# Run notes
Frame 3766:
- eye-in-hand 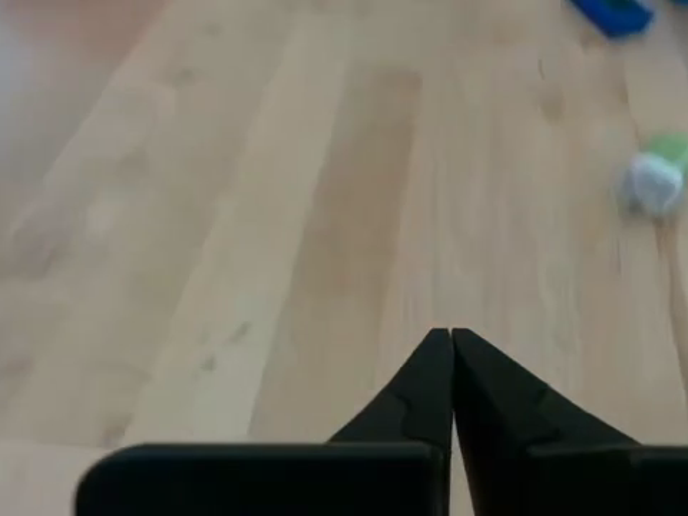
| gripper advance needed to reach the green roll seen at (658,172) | 14.1 cm |
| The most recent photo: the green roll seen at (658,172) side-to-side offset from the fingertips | right by 11.9 cm |
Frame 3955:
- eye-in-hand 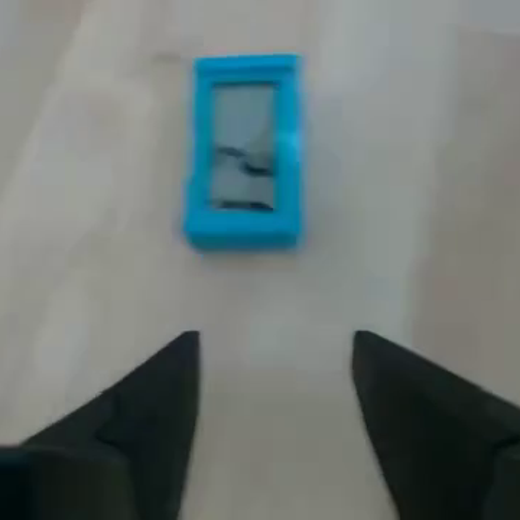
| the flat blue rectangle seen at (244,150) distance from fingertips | 5.8 cm |
